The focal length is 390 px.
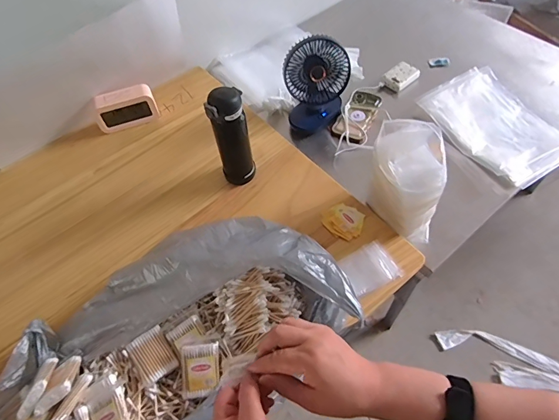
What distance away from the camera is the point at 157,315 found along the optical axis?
0.58 metres

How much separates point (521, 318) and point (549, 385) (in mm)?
189

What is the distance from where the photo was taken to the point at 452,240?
0.79 meters

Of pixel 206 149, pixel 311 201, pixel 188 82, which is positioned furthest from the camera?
pixel 188 82

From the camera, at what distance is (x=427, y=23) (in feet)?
3.93

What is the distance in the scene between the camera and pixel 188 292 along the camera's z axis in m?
0.58

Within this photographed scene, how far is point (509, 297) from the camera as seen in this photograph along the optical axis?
1.19m

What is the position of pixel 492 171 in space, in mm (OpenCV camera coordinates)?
(464, -84, 841)

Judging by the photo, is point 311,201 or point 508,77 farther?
point 508,77

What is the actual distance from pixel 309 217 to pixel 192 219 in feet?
0.77

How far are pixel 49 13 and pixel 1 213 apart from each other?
0.42 metres

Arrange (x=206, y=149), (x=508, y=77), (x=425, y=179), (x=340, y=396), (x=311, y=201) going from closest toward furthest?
(x=340, y=396) < (x=425, y=179) < (x=311, y=201) < (x=206, y=149) < (x=508, y=77)

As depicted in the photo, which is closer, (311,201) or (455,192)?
(311,201)

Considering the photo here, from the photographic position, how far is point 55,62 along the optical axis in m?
0.79

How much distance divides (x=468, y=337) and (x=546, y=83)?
2.483 feet

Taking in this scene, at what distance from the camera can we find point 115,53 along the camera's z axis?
85.8 centimetres

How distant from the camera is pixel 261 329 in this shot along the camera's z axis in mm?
582

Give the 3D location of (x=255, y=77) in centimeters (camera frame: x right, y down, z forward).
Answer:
(-6.6, -36.4, 106.9)

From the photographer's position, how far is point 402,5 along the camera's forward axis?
123.0 cm

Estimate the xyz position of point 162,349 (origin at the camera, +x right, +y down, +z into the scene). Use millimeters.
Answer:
(-183, 217, 603)

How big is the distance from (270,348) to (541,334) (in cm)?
107.8

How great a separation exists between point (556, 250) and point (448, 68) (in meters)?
0.70

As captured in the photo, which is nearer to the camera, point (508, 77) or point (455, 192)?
point (455, 192)
